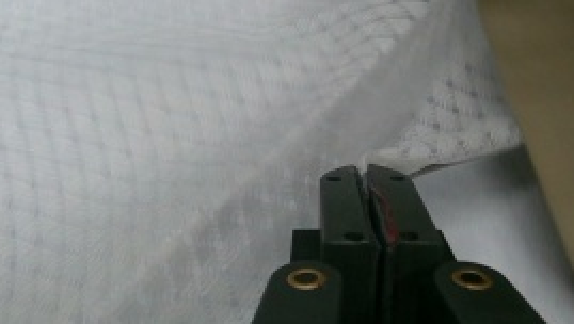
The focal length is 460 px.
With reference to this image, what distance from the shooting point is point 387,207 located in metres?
0.090

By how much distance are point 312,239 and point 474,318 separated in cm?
3.7

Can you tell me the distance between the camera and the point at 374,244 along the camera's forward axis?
0.262 ft

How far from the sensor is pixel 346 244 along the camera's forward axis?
79 millimetres

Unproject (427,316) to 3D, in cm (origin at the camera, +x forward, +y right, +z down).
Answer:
(7.4, 2.3, 2.6)

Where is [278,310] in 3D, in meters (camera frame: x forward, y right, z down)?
(0.066, -0.001, 0.021)

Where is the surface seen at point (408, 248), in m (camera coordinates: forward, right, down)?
(0.078, 0.021, 0.015)

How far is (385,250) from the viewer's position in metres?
0.080

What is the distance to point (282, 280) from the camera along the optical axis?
0.239 ft

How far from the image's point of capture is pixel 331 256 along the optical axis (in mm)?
80

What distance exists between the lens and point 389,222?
8.5cm

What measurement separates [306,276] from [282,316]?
0.46 inches

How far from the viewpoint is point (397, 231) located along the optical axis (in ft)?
0.269

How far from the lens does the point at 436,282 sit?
0.070 m
